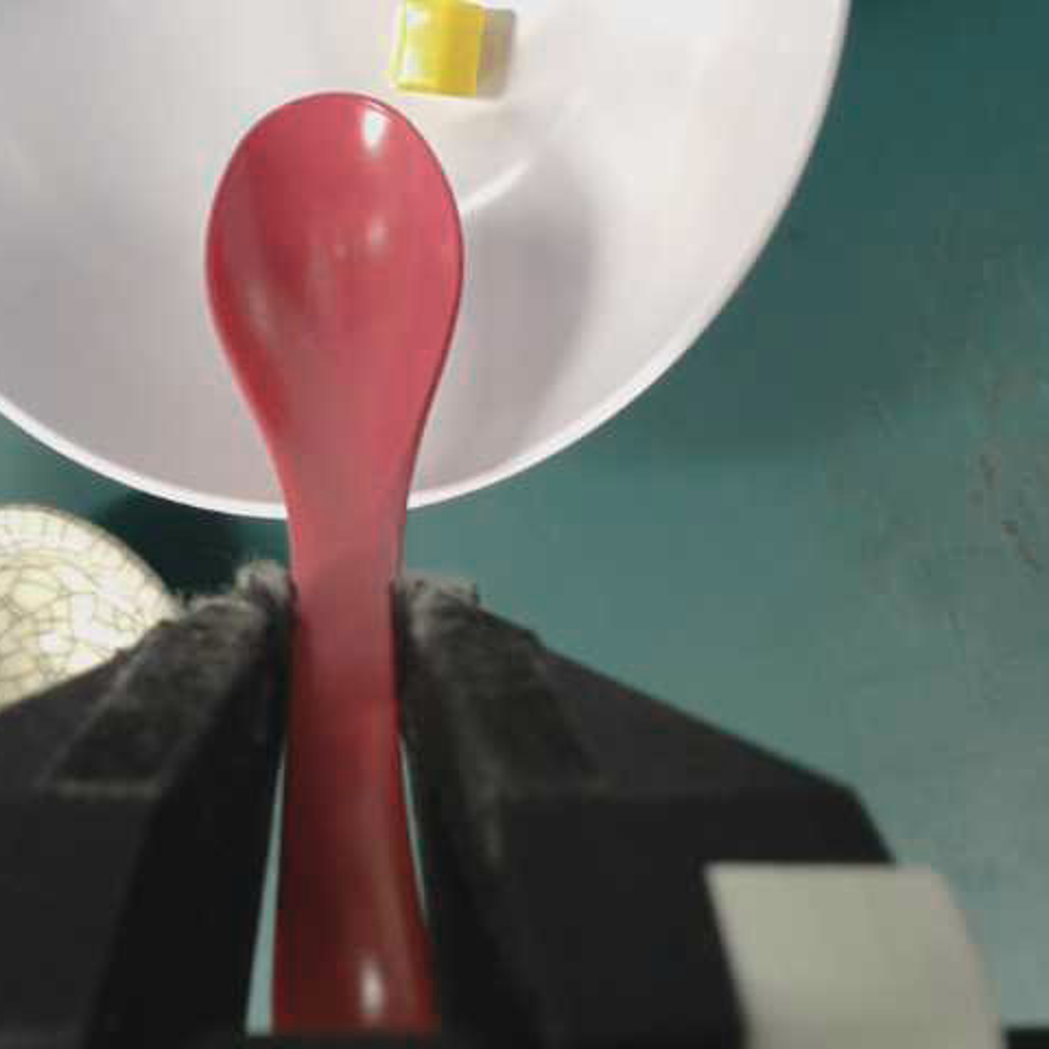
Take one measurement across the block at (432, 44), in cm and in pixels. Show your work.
True size ≈ 1.4 cm
Edges: (396, 40), (481, 51)
Size in the image = √((481 − 396)² + (51 − 40)²) = 86 px
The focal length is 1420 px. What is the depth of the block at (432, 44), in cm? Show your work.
Depth = focal length × true size / size in the image = 1420 × 1.4 / 86 = 23.1 cm
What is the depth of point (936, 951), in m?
0.072
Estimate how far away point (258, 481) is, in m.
0.221
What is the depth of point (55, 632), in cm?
30.3
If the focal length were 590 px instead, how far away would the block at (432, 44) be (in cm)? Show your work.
Depth = focal length × true size / size in the image = 590 × 1.4 / 86 = 9.6 cm
